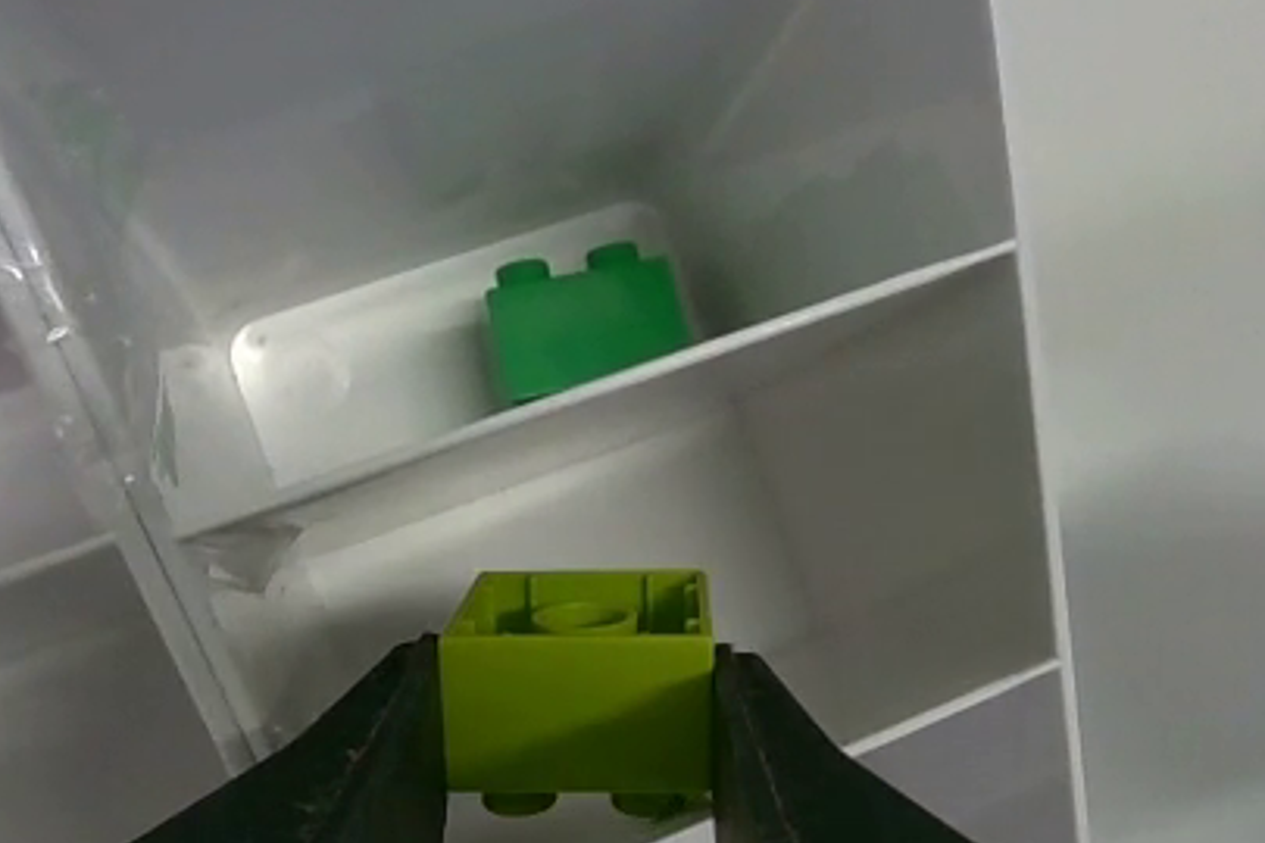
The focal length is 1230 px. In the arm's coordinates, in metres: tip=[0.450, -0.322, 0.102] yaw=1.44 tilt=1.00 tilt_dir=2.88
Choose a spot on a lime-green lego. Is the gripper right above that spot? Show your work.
Lime-green lego: at (579, 666)
Where the gripper would land: (581, 677)
Gap right in the image: about -0.002 m
Gap up in the image: about 0.002 m
Image right, in the arm's axes = (cos(yaw), sin(yaw)) = (cos(1.44), sin(1.44)) = (0.130, 0.991)
Image up, in the arm's axes = (-sin(yaw), cos(yaw)) = (-0.991, 0.130)
Move = gap right * image right + gap up * image up = -0.002 * (0.130, 0.991) + 0.002 * (-0.991, 0.130) = (-0.002, -0.002) m
Target = tip + move = (0.450, -0.322) + (-0.002, -0.002) = (0.448, -0.324) m
Distance to move = sqrt((-0.002)^2 + (-0.002)^2) = 0.003 m
Lined up (within 0.02 m)? 0.003 < 0.02, so yes
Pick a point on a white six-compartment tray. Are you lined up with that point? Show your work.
White six-compartment tray: at (876, 444)
Where the gripper would land: (581, 677)
Gap right in the image: about 0.049 m
Gap up in the image: about 0.035 m
Image right, in the arm's axes = (cos(yaw), sin(yaw)) = (cos(1.44), sin(1.44)) = (0.130, 0.991)
Image up, in the arm's axes = (-sin(yaw), cos(yaw)) = (-0.991, 0.130)
Move = gap right * image right + gap up * image up = 0.049 * (0.130, 0.991) + 0.035 * (-0.991, 0.130) = (-0.028, 0.053) m
Target = tip + move = (0.450, -0.322) + (-0.028, 0.053) = (0.422, -0.269) m
Distance to move = sqrt((-0.028)^2 + 0.053^2) = 0.060 m
Lined up (within 0.02 m)? 0.060 >= 0.02, so no
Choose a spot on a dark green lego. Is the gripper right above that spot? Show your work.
Dark green lego: at (579, 323)
Where the gripper would land: (581, 677)
Gap right in the image: about 0.007 m
Gap up in the image: about 0.058 m
Image right, in the arm's axes = (cos(yaw), sin(yaw)) = (cos(1.44), sin(1.44)) = (0.130, 0.991)
Image up, in the arm's axes = (-sin(yaw), cos(yaw)) = (-0.991, 0.130)
Move = gap right * image right + gap up * image up = 0.007 * (0.130, 0.991) + 0.058 * (-0.991, 0.130) = (-0.057, 0.014) m
Target = tip + move = (0.450, -0.322) + (-0.057, 0.014) = (0.393, -0.308) m
Distance to move = sqrt((-0.057)^2 + 0.014^2) = 0.059 m
Lined up (within 0.02 m)? 0.059 >= 0.02, so no
